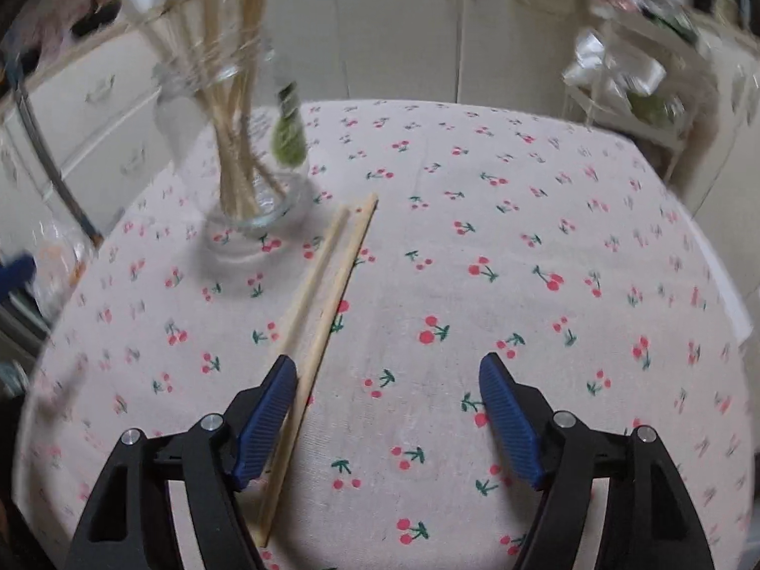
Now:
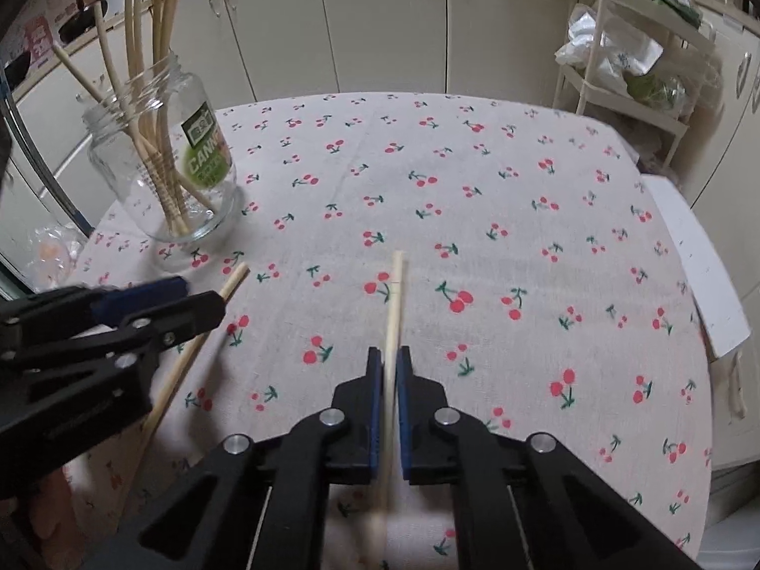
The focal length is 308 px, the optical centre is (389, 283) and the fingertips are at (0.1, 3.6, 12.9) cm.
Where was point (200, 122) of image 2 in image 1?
[291, 97]
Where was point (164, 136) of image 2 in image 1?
[246, 105]
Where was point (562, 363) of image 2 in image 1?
[637, 331]
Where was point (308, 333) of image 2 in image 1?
[420, 313]
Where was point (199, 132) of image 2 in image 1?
[290, 106]
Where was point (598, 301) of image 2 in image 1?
[651, 283]
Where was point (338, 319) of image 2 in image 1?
[449, 298]
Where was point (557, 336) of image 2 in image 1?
[629, 309]
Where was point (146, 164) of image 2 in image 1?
[218, 132]
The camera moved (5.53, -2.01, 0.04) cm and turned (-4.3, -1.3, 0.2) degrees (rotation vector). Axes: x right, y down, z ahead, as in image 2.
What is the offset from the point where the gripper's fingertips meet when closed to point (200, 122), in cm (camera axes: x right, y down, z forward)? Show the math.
Match in image 1: (291, 97)
Lens distortion: too large to triangulate
Depth by eye ~ 12.9 cm
Right of the camera ~ -10.5 cm
Down from the camera ~ -8.9 cm
Offset = (right, down, depth) - fingertips = (-10.5, -8.9, 12.9) - (0.1, 3.6, 12.9) = (-10.6, -12.5, 0.0) cm
Would closing now pinch that exact spot? no
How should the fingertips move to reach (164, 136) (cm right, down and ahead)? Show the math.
Match in image 1: (246, 105)
Lens distortion: too large to triangulate
Depth by eye ~ 11.4 cm
Right of the camera ~ -11.7 cm
Down from the camera ~ -7.6 cm
Offset = (right, down, depth) - fingertips = (-11.7, -7.6, 11.4) - (0.1, 3.6, 12.9) = (-11.8, -11.2, -1.5) cm
Would closing now pinch that exact spot? no
